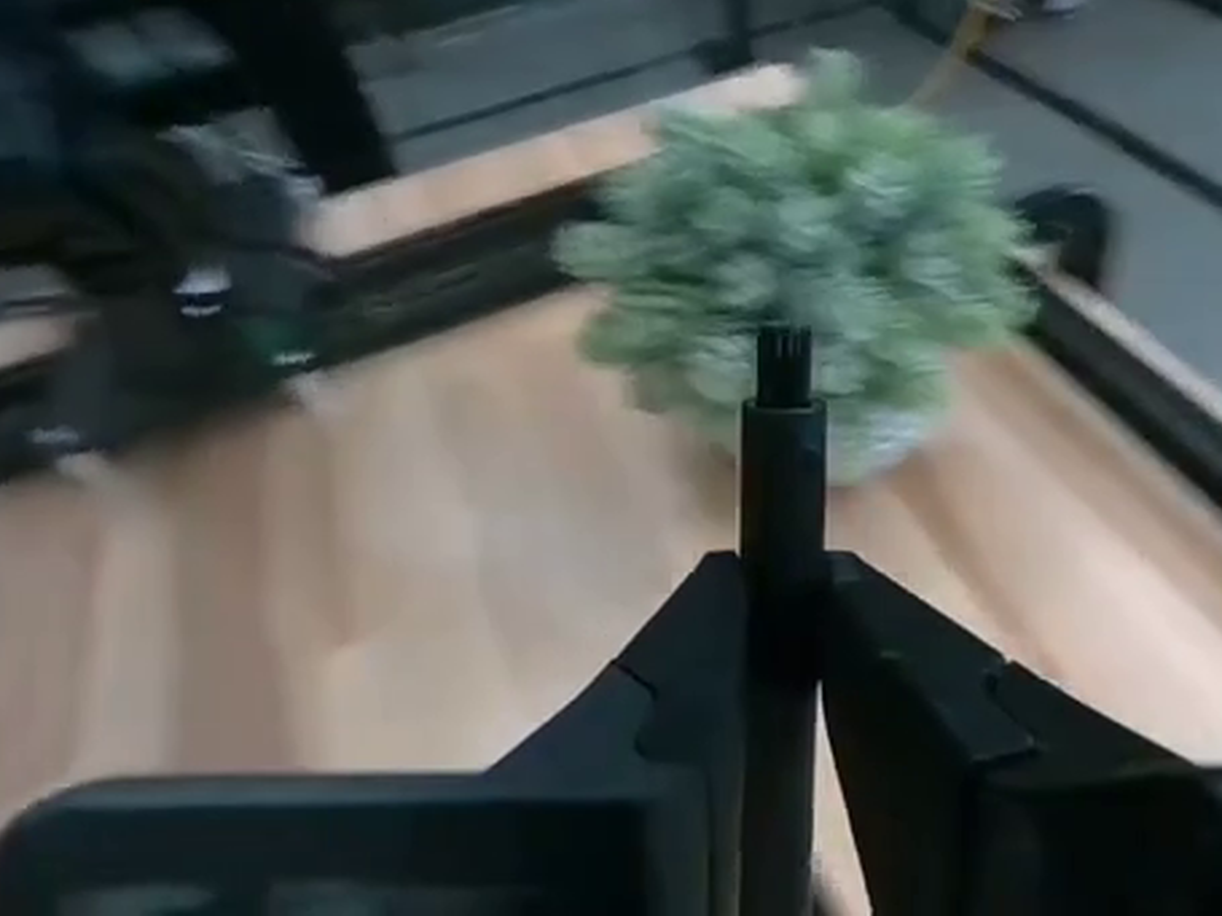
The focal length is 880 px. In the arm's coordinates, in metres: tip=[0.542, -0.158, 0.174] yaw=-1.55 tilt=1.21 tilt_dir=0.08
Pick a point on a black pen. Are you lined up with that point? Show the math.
Black pen: at (780, 460)
Spot straight below the gripper: (792, 580)
Gap right in the picture: about 0.001 m
Gap up in the picture: about 0.002 m
Picture right, in the arm's axes = (cos(yaw), sin(yaw)) = (cos(-1.55), sin(-1.55)) = (0.021, -1.000)
Picture up, in the arm's axes = (-sin(yaw), cos(yaw)) = (1.000, 0.021)
Move = gap right * picture right + gap up * picture up = 0.001 * (0.021, -1.000) + 0.002 * (1.000, 0.021) = (0.002, -0.001) m
Target = tip + move = (0.542, -0.158) + (0.002, -0.001) = (0.544, -0.159) m
Distance to move = sqrt(0.002^2 + (-0.001)^2) = 0.002 m
Lined up (within 0.02 m)? 0.002 < 0.02, so yes
